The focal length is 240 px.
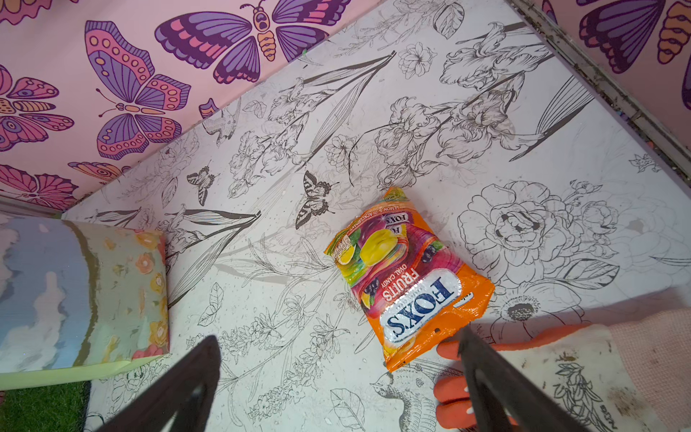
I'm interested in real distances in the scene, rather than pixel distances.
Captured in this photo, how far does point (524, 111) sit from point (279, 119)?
382mm

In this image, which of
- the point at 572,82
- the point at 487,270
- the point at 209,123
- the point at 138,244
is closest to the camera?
the point at 487,270

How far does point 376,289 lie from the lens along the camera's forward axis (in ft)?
0.896

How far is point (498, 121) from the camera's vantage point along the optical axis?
308mm

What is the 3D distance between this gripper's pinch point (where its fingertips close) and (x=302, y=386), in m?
0.263

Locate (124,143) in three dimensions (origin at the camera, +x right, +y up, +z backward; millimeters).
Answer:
(-526, 152, -597)

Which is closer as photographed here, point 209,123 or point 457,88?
point 457,88

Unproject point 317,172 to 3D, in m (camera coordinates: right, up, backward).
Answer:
(-0.035, 0.057, -0.392)

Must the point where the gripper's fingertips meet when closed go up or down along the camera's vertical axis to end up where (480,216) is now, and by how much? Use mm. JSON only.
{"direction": "up", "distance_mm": 43}

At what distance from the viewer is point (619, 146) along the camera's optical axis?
0.836ft

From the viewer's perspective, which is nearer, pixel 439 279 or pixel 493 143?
pixel 439 279

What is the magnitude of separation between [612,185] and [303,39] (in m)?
0.535

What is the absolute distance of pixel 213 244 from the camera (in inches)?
17.03

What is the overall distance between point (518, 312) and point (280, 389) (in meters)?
0.290

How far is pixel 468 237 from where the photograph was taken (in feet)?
0.928

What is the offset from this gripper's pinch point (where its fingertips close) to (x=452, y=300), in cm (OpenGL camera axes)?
(11.5, -3.5, -14.9)

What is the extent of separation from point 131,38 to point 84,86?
5.85 inches

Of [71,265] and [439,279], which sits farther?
[71,265]

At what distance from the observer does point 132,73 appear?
0.477m

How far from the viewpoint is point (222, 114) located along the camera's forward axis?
53.8 cm

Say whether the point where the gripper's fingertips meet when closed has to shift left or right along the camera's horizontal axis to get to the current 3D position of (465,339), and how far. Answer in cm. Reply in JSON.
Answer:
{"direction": "right", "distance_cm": 4.9}

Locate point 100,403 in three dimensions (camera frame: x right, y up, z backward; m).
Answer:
(-0.411, -0.314, -0.421)

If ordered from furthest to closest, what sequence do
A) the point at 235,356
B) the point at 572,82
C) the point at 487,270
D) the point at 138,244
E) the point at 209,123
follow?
the point at 209,123
the point at 138,244
the point at 235,356
the point at 572,82
the point at 487,270

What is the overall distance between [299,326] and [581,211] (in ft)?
1.130

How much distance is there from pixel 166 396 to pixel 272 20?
1.836 ft

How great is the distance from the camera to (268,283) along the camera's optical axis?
1.198ft

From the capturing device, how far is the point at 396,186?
1.098 feet
